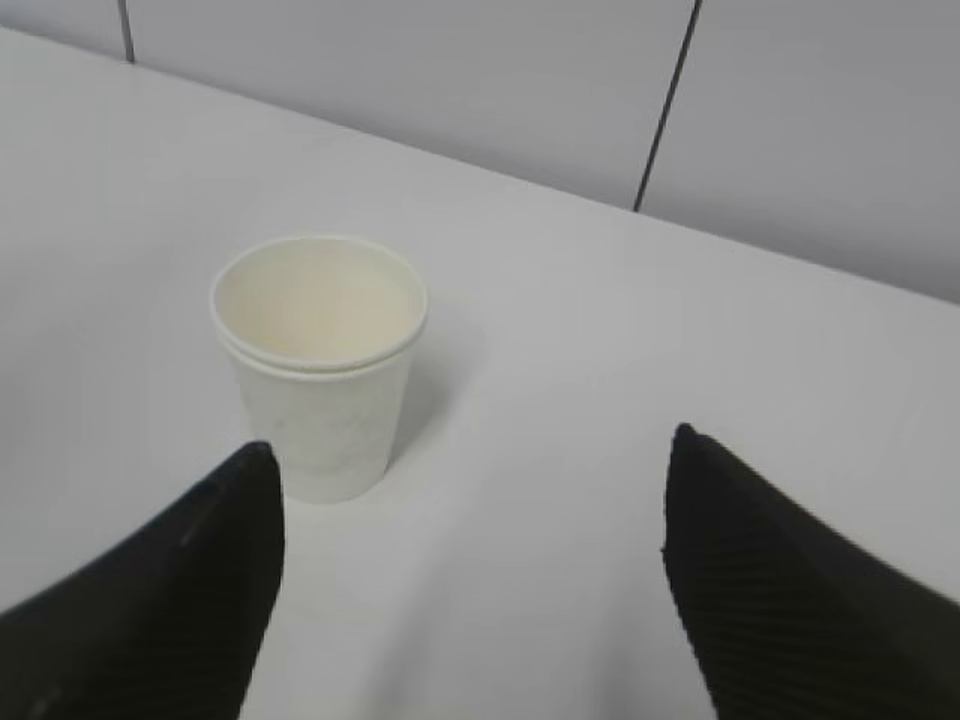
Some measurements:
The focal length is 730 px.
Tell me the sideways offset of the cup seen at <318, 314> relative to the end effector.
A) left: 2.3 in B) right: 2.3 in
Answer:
A
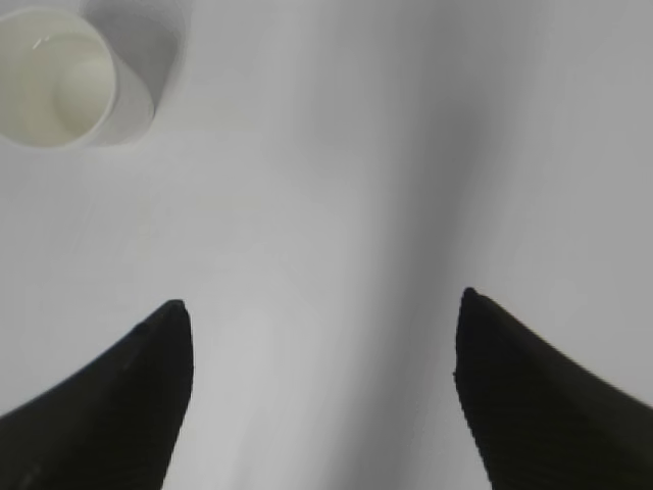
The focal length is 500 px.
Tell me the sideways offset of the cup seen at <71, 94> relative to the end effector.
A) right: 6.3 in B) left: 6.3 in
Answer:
B
